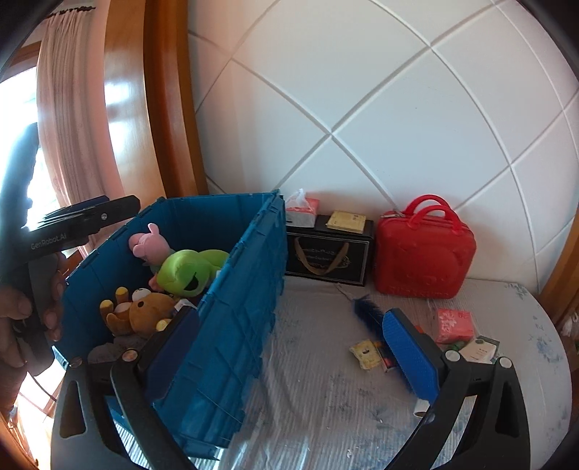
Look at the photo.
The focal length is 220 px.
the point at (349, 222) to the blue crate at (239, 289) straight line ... 43 cm
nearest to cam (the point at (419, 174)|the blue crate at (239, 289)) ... the blue crate at (239, 289)
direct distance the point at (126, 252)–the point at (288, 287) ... 50 cm
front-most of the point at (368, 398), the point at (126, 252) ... the point at (368, 398)
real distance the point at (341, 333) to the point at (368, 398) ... 20 cm
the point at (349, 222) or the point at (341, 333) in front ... the point at (341, 333)
